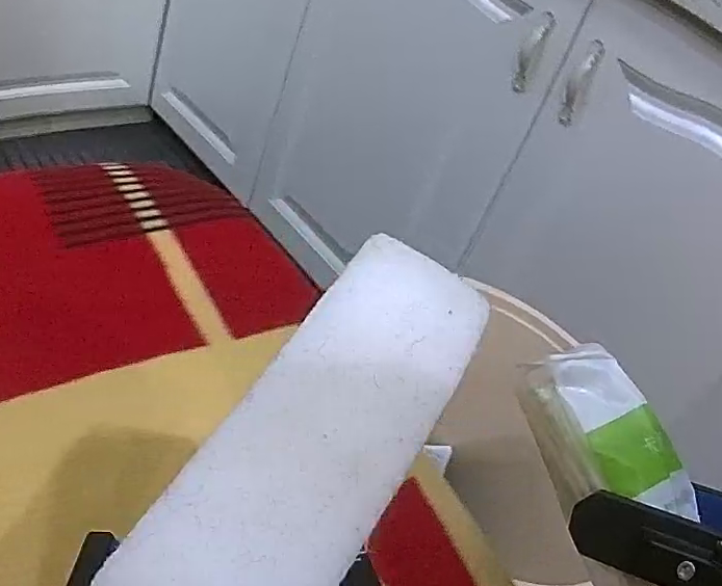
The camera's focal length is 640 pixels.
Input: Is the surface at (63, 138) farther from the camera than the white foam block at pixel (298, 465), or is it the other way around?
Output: The surface at (63, 138)
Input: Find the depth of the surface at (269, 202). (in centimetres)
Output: 113.4 centimetres
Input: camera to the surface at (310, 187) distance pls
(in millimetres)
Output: 1053 millimetres
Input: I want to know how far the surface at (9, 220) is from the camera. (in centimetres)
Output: 26.7 centimetres
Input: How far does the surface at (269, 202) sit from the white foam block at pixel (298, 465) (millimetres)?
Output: 1071 millimetres
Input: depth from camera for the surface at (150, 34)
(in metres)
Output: 1.284 metres
